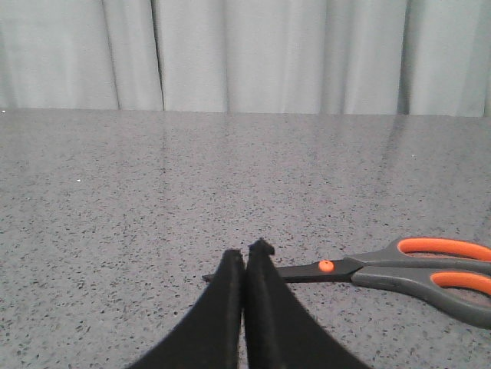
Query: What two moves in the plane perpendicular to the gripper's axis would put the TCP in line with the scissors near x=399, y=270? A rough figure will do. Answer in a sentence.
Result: To line the gripper up with the scissors near x=399, y=270 in its own frame, it should move 10 cm to the right and 8 cm down.
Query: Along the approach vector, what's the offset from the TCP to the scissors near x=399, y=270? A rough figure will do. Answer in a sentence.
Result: Counting only the direction the gripper points, the scissors near x=399, y=270 are ahead of the jaw tips by 11 cm.
